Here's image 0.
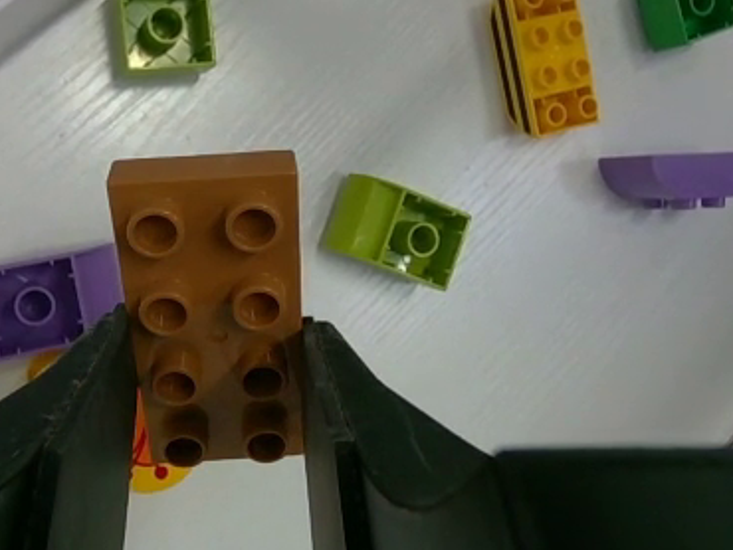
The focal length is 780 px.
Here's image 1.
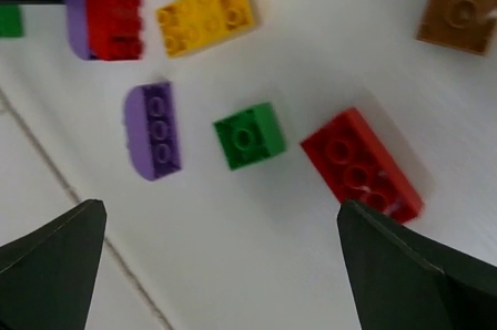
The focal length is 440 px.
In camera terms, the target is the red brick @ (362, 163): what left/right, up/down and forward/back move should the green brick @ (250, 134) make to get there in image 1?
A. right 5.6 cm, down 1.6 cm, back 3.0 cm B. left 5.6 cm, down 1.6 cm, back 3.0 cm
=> A
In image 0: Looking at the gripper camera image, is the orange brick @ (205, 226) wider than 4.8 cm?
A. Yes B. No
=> B
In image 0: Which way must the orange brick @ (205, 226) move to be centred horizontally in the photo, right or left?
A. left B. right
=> B
